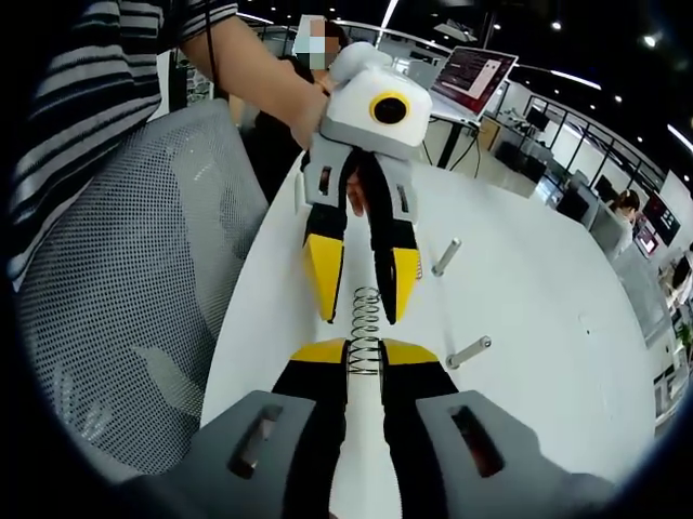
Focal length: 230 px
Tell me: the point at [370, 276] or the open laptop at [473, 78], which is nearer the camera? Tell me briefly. It looks like the point at [370, 276] is nearer.
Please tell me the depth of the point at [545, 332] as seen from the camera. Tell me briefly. Close to 248 mm.
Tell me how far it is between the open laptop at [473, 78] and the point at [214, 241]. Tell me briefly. I get 785 mm.
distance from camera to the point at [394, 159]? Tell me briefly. It's roughly 170 mm from the lens.
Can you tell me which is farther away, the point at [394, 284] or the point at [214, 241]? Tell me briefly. The point at [214, 241].
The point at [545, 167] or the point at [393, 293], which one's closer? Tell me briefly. The point at [393, 293] is nearer the lens.
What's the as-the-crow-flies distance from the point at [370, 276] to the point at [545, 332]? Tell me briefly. Somewhere around 293 mm.
